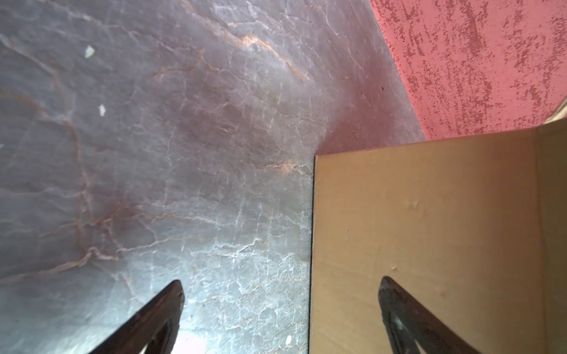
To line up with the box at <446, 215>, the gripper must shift right.
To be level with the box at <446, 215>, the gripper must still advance 48mm.
